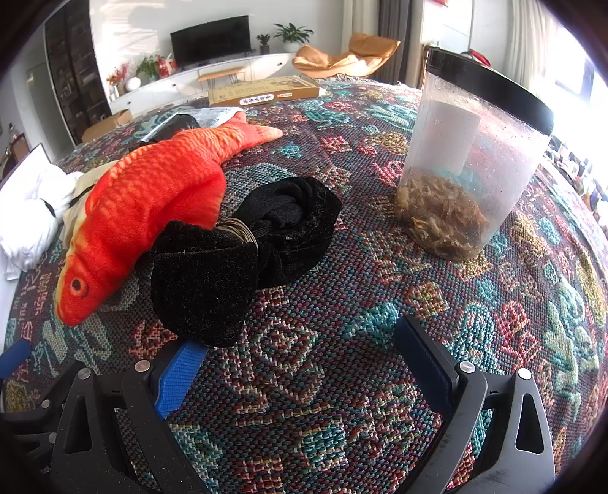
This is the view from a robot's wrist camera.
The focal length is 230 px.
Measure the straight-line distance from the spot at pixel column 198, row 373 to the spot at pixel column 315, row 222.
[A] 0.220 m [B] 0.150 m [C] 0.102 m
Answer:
[C]
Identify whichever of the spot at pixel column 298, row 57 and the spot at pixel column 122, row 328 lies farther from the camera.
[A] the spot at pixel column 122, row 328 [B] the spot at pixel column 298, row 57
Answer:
[B]
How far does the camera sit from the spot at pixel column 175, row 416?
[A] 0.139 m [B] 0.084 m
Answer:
[B]
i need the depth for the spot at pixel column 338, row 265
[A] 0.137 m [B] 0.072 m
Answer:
[A]
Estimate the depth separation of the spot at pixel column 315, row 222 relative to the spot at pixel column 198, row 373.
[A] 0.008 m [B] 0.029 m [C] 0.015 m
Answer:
[B]
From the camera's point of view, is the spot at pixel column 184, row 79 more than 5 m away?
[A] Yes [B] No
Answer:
[B]
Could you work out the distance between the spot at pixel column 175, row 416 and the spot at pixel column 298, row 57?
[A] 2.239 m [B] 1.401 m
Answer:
[A]
